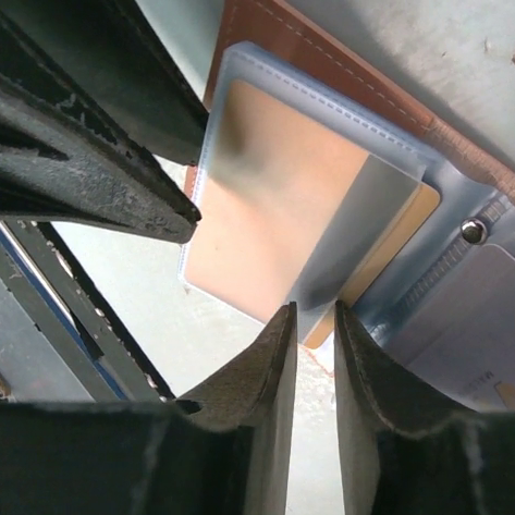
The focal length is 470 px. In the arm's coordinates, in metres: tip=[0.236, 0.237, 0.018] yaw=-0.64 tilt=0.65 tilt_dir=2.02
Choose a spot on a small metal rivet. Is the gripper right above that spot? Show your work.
Small metal rivet: at (474, 231)
Spot straight below the gripper: (316, 312)
Offset right in the picture ≈ 0.043 m
Offset up in the picture ≈ 0.044 m
Picture right, in the arm's axes = (cos(yaw), sin(yaw)) = (cos(-0.64), sin(-0.64)) = (0.802, -0.597)
Picture up, in the arm's axes = (-sin(yaw), cos(yaw)) = (0.597, 0.802)
Move = offset right × picture right + offset up × picture up = 0.043 × (0.802, -0.597) + 0.044 × (0.597, 0.802) = (0.061, 0.010) m
New position = tip + move = (0.236, 0.237) + (0.061, 0.010) = (0.297, 0.247) m
Distance to move = √(0.061² + 0.010²) = 0.062 m
Lined up (within 0.02 m)? 0.062 ≥ 0.02, so no
